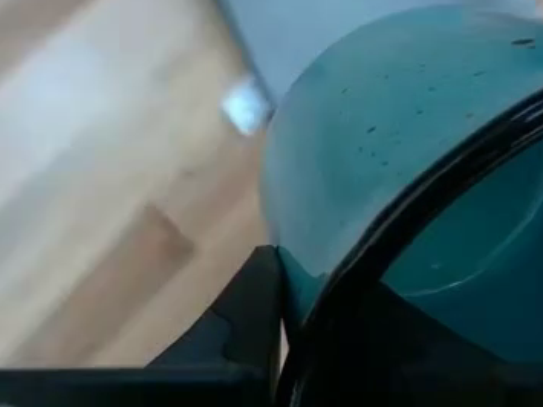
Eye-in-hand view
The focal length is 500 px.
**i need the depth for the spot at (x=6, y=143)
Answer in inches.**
9 in

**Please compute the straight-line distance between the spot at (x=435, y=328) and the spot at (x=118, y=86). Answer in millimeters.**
220 mm

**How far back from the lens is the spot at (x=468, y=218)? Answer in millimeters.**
155 mm

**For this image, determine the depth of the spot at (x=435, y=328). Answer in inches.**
3 in

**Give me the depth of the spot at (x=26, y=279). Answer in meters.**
0.24 m

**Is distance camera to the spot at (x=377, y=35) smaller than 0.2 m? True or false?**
true

